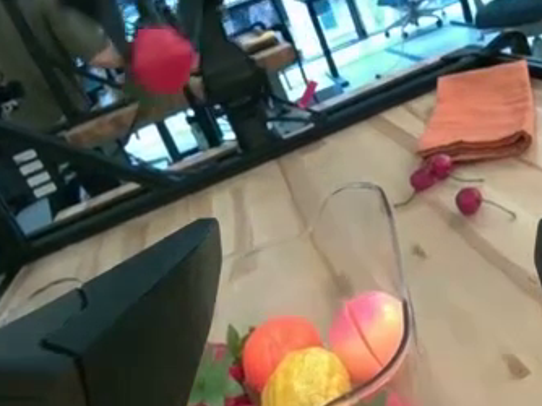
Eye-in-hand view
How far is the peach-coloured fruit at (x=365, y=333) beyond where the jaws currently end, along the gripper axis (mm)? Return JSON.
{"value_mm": 145}
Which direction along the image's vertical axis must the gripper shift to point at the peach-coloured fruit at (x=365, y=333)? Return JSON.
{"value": "down"}
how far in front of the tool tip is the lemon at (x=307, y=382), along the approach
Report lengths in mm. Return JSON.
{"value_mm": 116}
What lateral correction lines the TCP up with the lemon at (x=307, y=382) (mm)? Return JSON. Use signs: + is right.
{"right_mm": -29}
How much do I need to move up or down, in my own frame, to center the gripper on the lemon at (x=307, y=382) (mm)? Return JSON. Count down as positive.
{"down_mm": 151}
